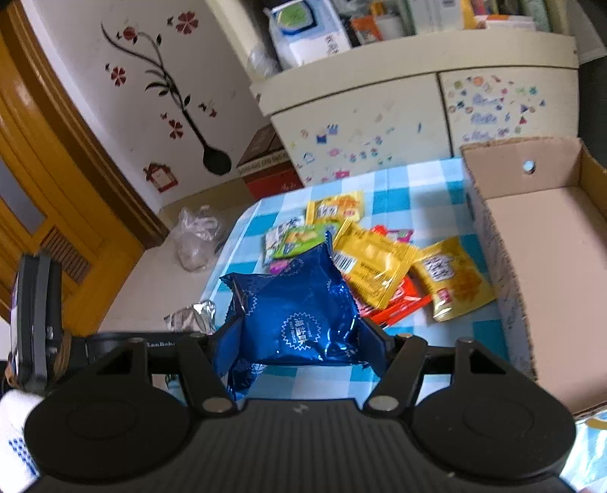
Prompt: depth of point (110,269)
A) 54.0 centimetres
B) 114.8 centimetres
Response: B

Prompt: how far away is the blue-and-white checked tablecloth located at (417,182) from the crinkly dark-blue foil snack pouch located at (300,303)
A) 15.9 centimetres
B) 33.1 centimetres
Response: B

Prompt: For this image, determine the depth of the crinkly dark-blue foil snack pouch located at (300,303).
A) 27.3 centimetres
B) 13.4 centimetres
C) 6.6 centimetres
Response: B

Prompt: Find the depth of the blue-and-white checked tablecloth located at (417,182).
A) 19.3 centimetres
B) 38.4 centimetres
Response: B

Prompt: Camera distance of point (102,73)?
A) 77.8 centimetres
B) 288.9 centimetres
C) 40.4 centimetres
D) 150.0 centimetres
Response: A

Prompt: please estimate depth for point (299,376)
A) 2.7 centimetres
B) 12.1 centimetres
C) 5.7 centimetres
D) 25.6 centimetres
Response: D

Prompt: Given point (356,41) and point (123,287), return the one farther from the camera.
A) point (356,41)
B) point (123,287)
Response: B

